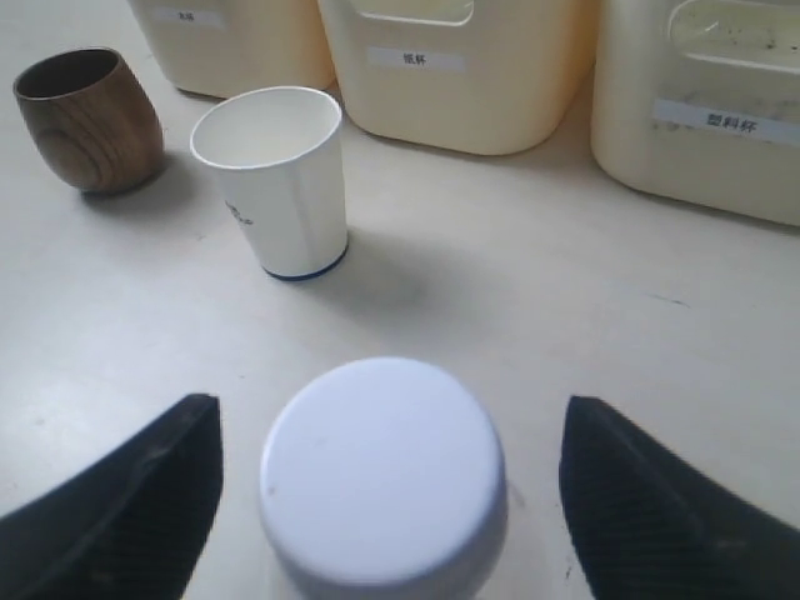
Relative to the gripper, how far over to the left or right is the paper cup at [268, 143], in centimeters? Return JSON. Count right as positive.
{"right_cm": -7}

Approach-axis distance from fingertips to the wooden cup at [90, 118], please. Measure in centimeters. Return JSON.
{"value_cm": 28}

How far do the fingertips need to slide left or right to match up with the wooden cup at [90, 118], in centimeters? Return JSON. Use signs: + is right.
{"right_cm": -18}

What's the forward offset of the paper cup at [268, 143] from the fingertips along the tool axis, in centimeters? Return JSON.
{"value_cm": 24}

